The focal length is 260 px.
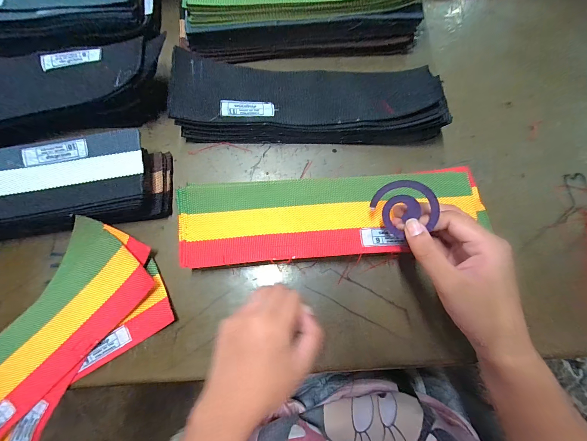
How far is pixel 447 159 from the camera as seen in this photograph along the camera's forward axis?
32.1cm

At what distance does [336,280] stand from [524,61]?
1.266 ft

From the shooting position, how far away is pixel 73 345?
0.261 metres

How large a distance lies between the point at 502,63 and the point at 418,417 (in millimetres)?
448

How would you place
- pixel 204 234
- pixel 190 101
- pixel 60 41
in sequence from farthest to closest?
pixel 60 41
pixel 190 101
pixel 204 234

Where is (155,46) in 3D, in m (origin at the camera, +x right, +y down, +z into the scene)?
(-0.159, -0.200, 0.302)

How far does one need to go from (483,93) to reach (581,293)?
0.847 ft

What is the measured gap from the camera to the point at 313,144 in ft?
1.052

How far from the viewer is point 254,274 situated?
28.4 centimetres

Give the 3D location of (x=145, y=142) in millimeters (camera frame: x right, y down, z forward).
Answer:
(-179, -94, 319)

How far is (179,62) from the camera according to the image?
0.295 meters

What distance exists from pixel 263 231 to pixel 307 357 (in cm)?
12.5

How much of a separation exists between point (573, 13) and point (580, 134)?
195 mm

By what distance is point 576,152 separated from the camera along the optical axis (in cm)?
31.6

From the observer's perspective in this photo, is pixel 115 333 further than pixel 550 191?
No

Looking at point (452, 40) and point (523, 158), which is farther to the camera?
point (452, 40)

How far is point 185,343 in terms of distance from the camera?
270mm

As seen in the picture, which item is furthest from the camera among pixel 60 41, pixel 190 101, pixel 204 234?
pixel 60 41

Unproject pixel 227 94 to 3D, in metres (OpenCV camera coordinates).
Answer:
(-0.077, -0.147, 0.307)

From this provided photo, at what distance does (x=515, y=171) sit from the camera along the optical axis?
0.310 meters

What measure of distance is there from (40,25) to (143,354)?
1.367ft

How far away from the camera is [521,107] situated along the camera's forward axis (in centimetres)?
33.2

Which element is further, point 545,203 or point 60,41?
point 60,41
